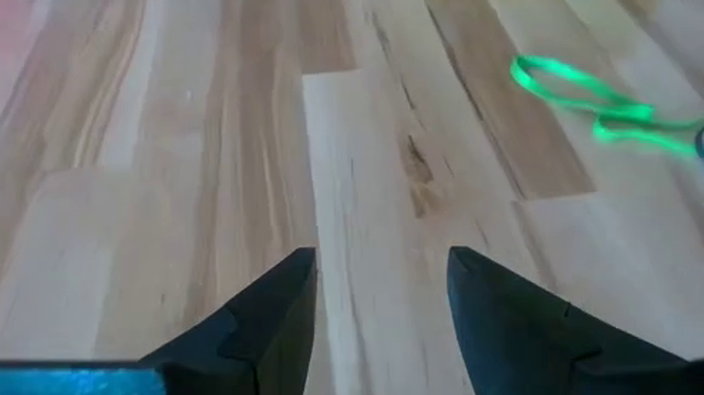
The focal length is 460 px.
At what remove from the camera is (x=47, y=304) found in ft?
0.590

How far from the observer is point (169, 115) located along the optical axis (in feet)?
0.799

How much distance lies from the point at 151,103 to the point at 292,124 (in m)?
0.080

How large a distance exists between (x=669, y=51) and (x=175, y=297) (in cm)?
30.9

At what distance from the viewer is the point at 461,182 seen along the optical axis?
0.717ft

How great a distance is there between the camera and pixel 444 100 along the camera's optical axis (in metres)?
0.253

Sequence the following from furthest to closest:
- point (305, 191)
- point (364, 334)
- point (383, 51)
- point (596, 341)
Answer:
point (383, 51) → point (305, 191) → point (364, 334) → point (596, 341)

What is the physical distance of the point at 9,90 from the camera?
0.255 metres

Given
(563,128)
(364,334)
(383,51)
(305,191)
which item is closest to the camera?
(364,334)

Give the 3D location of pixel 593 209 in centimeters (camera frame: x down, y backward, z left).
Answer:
(0.5, -21.0, -11.0)

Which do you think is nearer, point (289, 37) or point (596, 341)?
point (596, 341)

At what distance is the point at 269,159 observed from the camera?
22.6 cm

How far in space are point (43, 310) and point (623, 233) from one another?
0.243m

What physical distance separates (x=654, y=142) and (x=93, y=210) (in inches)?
10.83

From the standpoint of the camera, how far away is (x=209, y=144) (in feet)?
0.760

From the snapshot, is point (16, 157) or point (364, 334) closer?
point (364, 334)

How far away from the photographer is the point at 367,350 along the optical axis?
17.1 centimetres

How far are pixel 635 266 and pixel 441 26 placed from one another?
182 mm

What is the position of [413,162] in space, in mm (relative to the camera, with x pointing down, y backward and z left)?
(-17, -226, -30)

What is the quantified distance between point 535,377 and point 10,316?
7.66 inches

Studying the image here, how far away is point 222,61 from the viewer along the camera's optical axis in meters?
0.271

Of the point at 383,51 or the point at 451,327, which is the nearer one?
the point at 451,327

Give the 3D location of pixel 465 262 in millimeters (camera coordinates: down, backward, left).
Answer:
(13, -97, -24)
